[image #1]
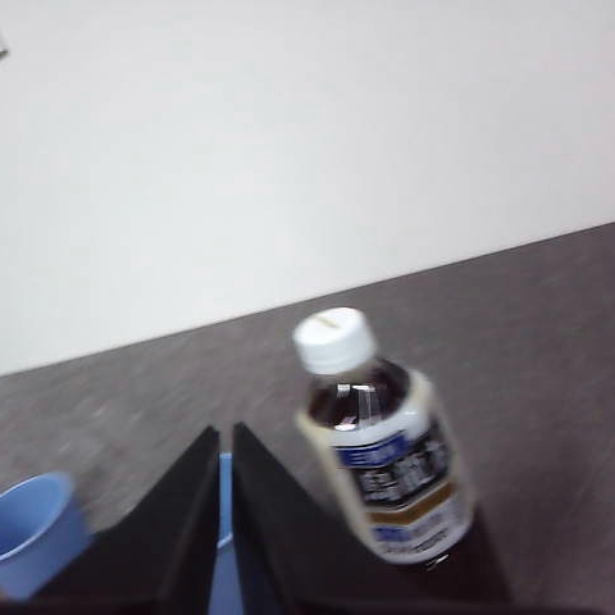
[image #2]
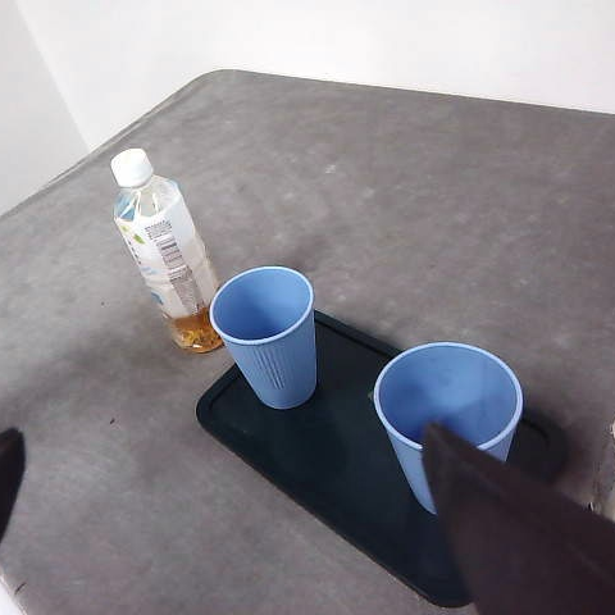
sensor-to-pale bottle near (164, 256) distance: 48.6cm
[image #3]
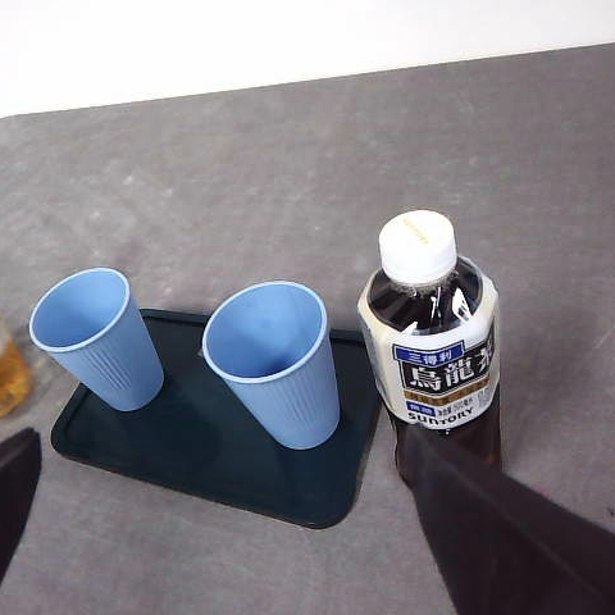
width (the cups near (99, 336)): 7.3cm
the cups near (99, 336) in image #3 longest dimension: 12.0cm
